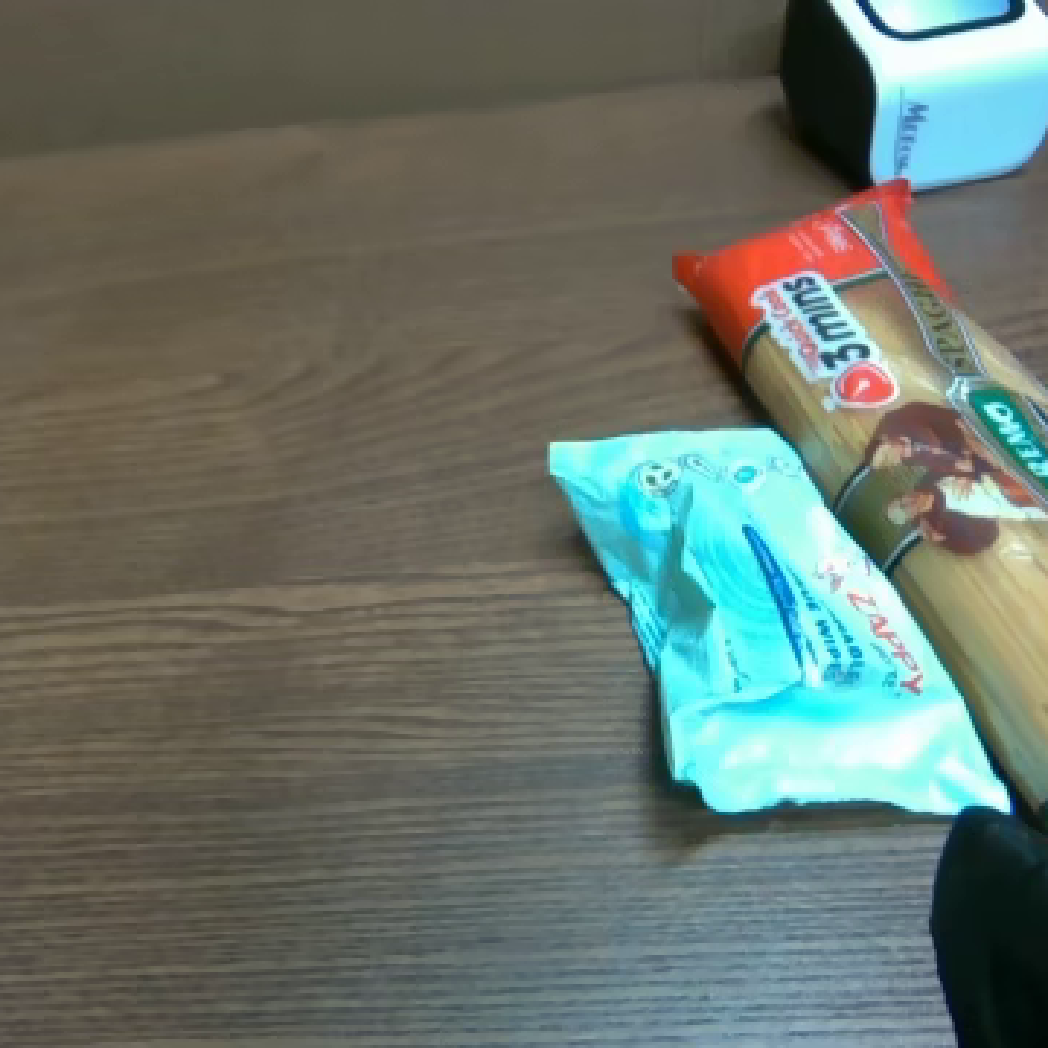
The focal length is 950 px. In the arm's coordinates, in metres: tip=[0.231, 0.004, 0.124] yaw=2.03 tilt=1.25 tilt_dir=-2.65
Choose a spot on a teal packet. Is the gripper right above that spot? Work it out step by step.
Teal packet: at (813, 708)
Going straight down, the gripper lands: below the picture
Gap right in the picture ≈ 0.089 m
Gap up in the picture ≈ 0.092 m
Picture right, in the arm's axes = (cos(yaw), sin(yaw)) = (cos(2.03), sin(2.03)) = (-0.443, 0.896)
Picture up, in the arm's axes = (-sin(yaw), cos(yaw)) = (-0.896, -0.443)
Move = gap right × picture right + gap up × picture up = 0.089 × (-0.443, 0.896) + 0.092 × (-0.896, -0.443) = (-0.122, 0.039) m
Goal = tip + move = (0.231, 0.004) + (-0.122, 0.039) = (0.109, 0.043) m
Distance to move = √((-0.122)² + 0.039²) = 0.128 m
Lined up (within 0.02 m)? 0.128 ≥ 0.02, so no
